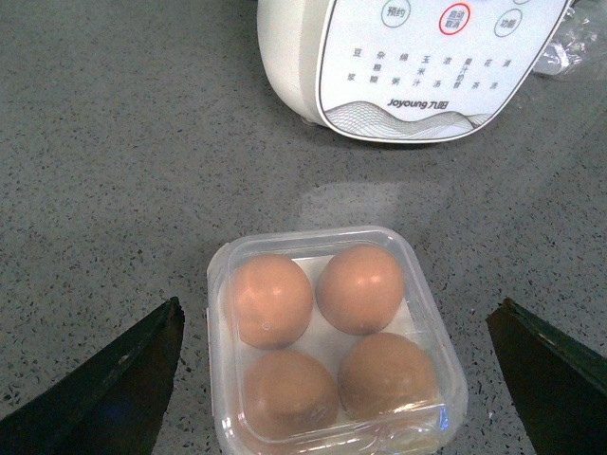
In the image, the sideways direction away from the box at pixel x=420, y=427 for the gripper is left.
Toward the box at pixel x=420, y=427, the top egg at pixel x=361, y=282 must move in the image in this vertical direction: down.
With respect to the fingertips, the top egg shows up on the right side of the frame.
